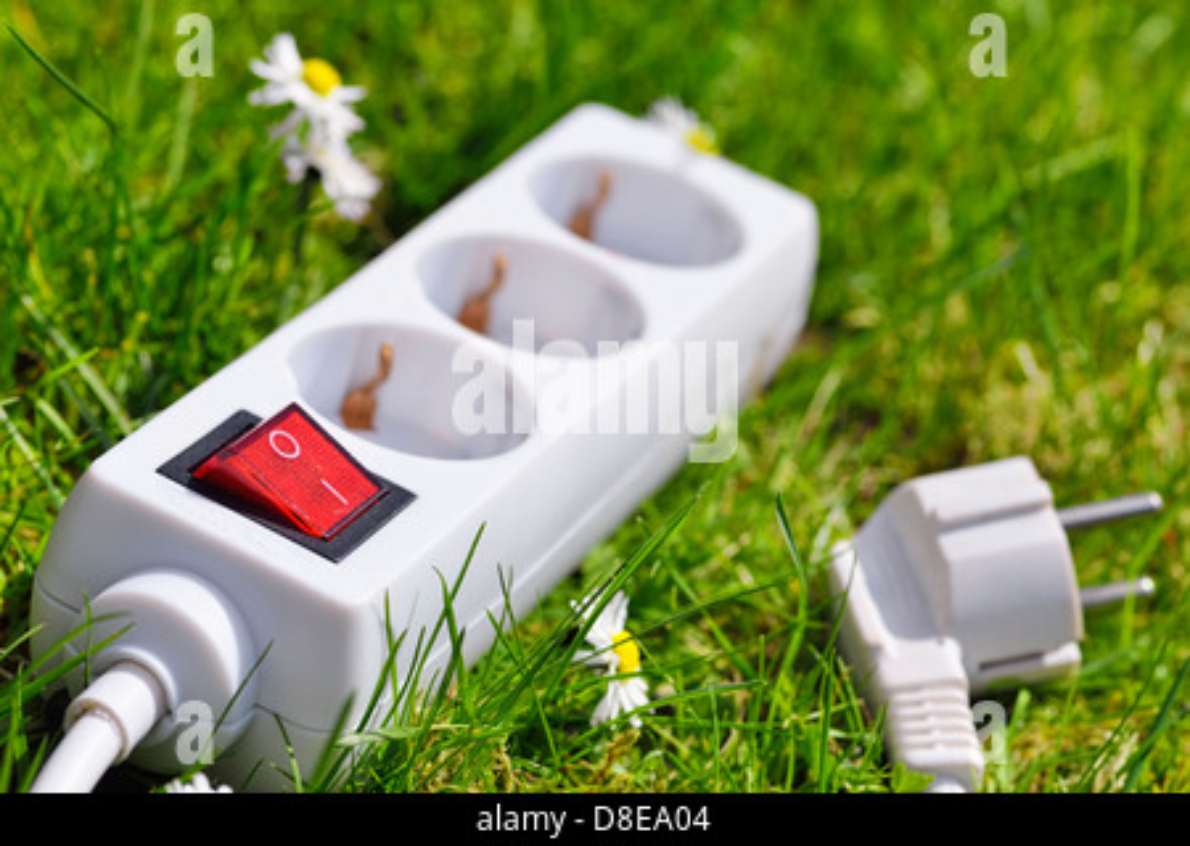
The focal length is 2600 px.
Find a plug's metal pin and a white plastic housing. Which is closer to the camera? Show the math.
Plug's metal pin: pixel (1109, 511), depth ~ 43.7 cm
White plastic housing: pixel (453, 471), depth ~ 39.6 cm
Comparison: 39.6 < 43.7
Closer to the camera: white plastic housing
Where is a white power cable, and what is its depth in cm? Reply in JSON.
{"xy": [101, 728], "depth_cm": 36.4}
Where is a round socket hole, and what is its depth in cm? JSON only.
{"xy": [411, 392], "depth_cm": 42.5}
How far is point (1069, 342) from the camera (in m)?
0.507
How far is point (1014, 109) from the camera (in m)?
0.560
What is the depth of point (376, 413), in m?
0.425
